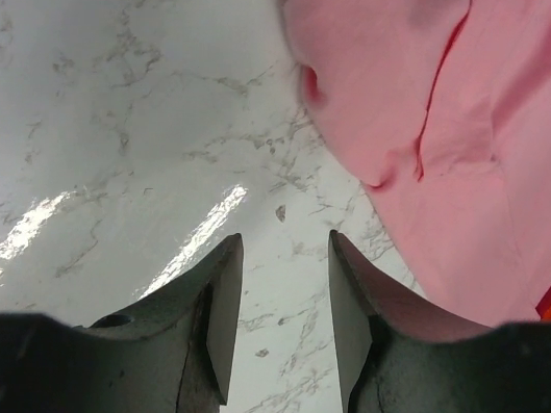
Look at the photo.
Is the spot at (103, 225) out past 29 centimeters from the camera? No
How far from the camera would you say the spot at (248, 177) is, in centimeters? ~20.0 centimeters
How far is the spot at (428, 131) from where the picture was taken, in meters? ~0.258 meters
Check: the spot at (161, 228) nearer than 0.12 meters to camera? No
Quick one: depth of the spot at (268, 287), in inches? ~9.6 inches
